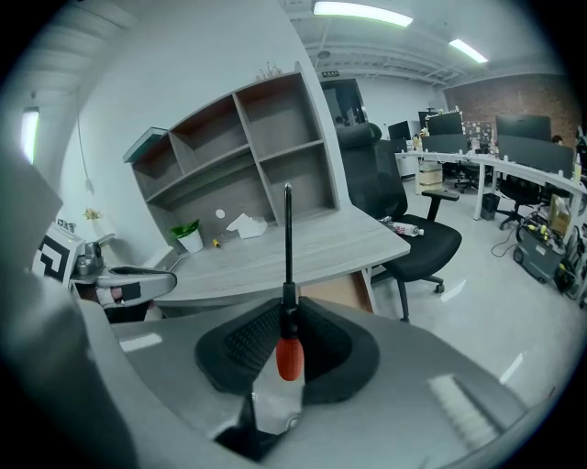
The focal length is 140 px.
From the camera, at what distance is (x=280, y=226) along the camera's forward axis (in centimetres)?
58.3

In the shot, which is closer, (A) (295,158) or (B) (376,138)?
(A) (295,158)

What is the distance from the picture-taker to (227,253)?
1.681 feet

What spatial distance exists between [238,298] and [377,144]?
3.796ft

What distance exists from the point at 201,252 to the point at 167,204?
1.252 feet

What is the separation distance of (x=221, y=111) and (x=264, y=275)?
2.138ft

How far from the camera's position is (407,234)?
668 millimetres

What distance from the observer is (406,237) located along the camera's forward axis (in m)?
0.65

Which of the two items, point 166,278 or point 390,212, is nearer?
point 166,278

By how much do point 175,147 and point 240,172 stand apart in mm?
311

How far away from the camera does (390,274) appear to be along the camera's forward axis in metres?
0.83

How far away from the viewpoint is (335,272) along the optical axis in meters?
0.28

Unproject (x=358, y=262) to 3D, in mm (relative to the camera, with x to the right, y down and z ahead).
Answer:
(143, 67, 277)

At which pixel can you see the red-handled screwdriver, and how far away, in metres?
[288,353], 0.102 metres

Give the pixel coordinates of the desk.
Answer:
(312,253)

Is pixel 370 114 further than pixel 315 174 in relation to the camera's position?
Yes

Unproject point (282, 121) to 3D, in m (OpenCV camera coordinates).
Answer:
(-0.036, -0.469, 0.502)

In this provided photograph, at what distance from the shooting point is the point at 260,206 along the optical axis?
0.67 meters

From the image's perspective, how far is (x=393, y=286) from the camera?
2.795 feet
